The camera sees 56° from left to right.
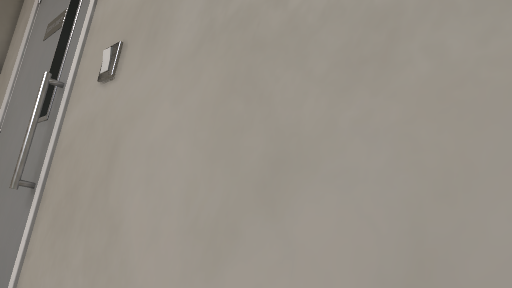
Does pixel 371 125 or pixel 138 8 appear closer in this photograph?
pixel 371 125

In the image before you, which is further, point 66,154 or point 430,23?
point 66,154

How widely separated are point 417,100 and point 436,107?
0.85 inches

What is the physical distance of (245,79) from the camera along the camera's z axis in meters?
0.661

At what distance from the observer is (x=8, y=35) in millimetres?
2358

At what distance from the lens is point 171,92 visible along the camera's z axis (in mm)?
827

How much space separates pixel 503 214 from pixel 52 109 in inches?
52.64

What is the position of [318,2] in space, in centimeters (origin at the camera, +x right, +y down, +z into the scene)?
(7.6, -17.3, 58.6)

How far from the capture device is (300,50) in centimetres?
58.6

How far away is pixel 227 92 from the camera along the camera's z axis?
687mm

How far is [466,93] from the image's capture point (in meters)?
0.399

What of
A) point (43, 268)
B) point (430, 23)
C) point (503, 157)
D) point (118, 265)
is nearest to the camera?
point (503, 157)

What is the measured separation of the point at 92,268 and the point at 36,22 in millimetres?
1501

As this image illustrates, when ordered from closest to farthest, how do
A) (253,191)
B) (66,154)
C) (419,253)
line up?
1. (419,253)
2. (253,191)
3. (66,154)

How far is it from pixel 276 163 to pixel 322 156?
0.235 ft

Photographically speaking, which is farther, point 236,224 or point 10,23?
point 10,23

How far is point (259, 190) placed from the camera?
570 mm

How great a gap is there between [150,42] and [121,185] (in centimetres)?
29.6

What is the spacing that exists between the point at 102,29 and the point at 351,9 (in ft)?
2.888

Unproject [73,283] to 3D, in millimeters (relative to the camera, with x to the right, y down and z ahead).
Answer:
(-349, 267, 918)

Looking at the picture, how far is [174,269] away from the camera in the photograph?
0.662 meters

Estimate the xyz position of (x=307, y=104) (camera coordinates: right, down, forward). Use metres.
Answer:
(0.059, -0.045, 0.548)

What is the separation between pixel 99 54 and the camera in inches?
47.33
